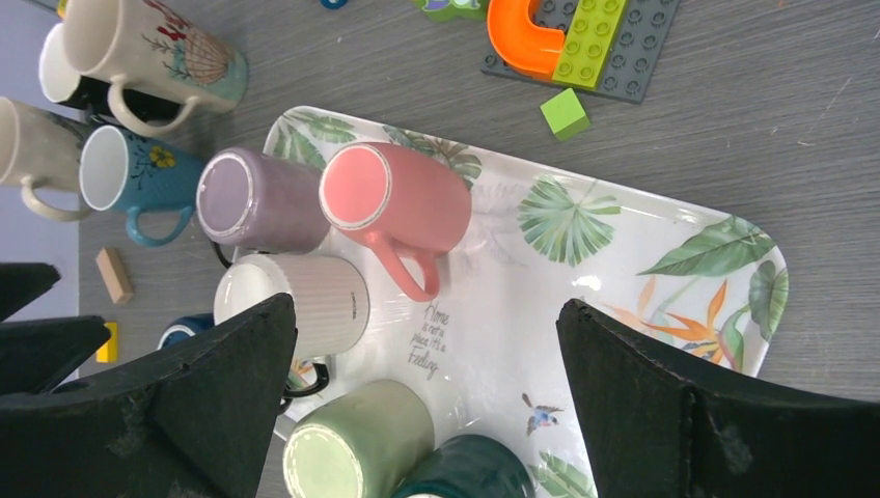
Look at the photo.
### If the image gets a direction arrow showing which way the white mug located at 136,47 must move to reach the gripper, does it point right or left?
Right.

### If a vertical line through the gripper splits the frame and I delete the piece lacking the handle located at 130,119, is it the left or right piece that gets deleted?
Right.

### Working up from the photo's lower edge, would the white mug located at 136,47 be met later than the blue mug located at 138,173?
Yes.

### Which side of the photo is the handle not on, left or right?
Right.

